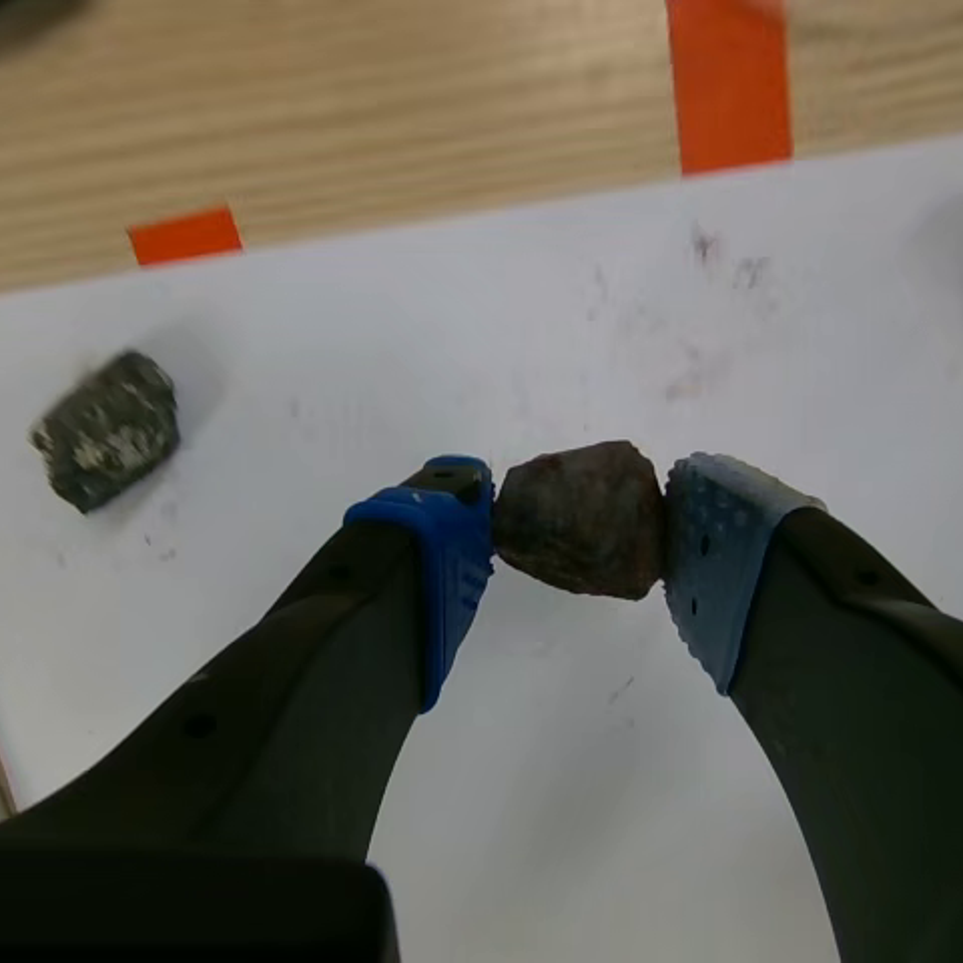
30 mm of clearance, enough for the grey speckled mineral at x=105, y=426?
Yes.
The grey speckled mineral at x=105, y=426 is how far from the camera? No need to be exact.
Around 136 mm.
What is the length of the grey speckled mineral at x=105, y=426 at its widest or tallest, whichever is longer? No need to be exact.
Around 28 mm.
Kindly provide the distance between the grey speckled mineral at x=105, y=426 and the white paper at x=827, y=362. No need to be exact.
Around 133 mm.
